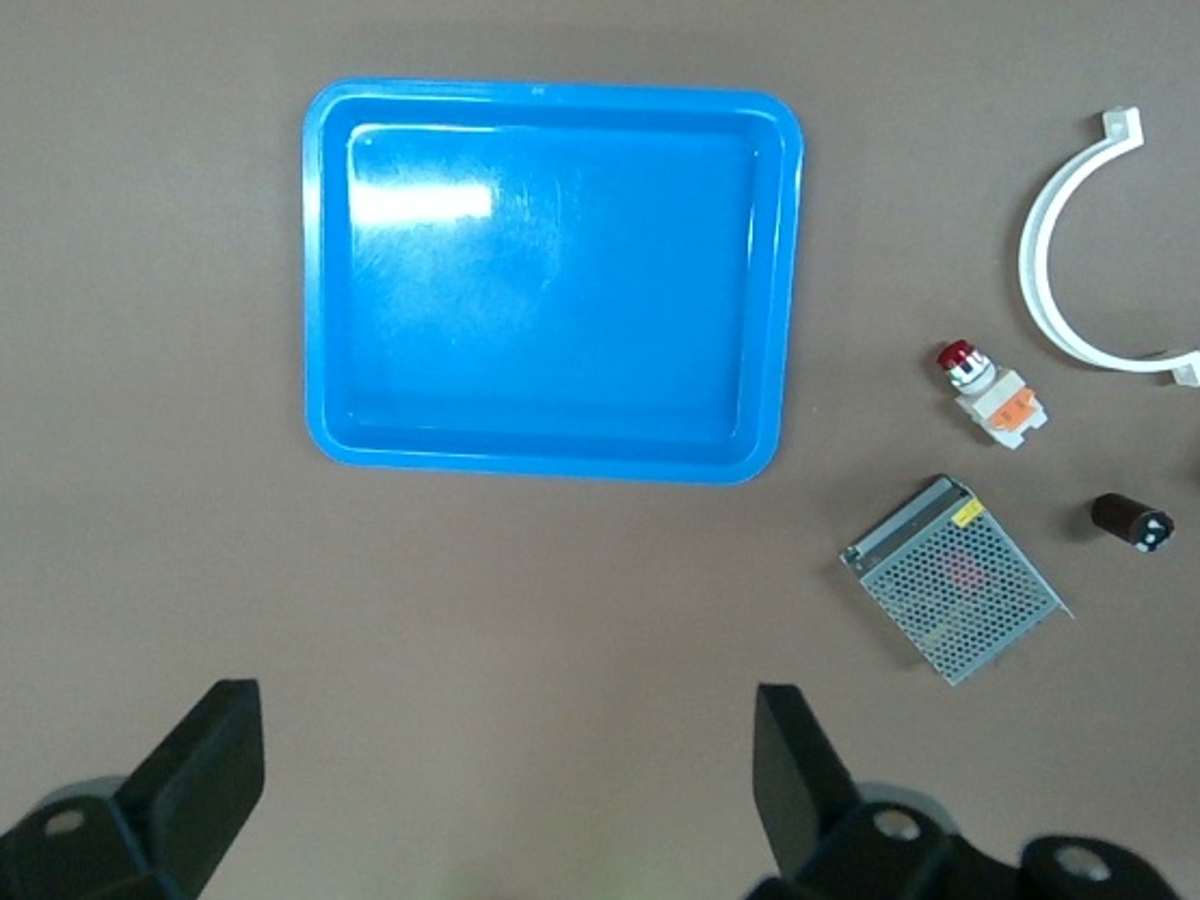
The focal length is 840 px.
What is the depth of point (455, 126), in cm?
58.2
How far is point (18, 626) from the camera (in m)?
0.661
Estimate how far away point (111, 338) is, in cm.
61.8
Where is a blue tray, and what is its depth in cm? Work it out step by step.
Position in the image: (550, 265)
Edges: (305, 272), (789, 288)
Apparent size = √((789 - 305)² + (288 - 272)²) = 484 px
Actual size ≈ 33.3 cm
Depth = focal length × actual size / apparent size = 840 × 33.3 / 484 = 57.8 cm
